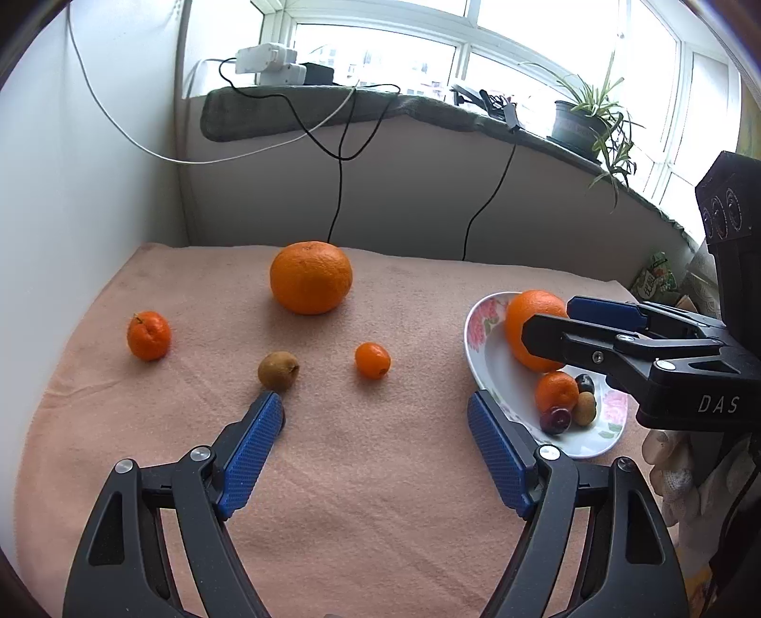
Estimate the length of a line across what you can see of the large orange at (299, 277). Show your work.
Actual span ≈ 6.9 cm
Edge pixels: (270, 277), (352, 277)
Span in pixels = 352 - 270 = 82 px
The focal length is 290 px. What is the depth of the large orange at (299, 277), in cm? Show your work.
Depth = focal length · actual span / span in pixels = 290 · 6.9 / 82 = 24.4 cm
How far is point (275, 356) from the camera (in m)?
0.189
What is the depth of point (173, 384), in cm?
17.8
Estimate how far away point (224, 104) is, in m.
0.296
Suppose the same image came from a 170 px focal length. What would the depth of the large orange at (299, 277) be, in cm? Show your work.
Depth = focal length · actual span / span in pixels = 170 · 6.9 / 82 = 14.3 cm
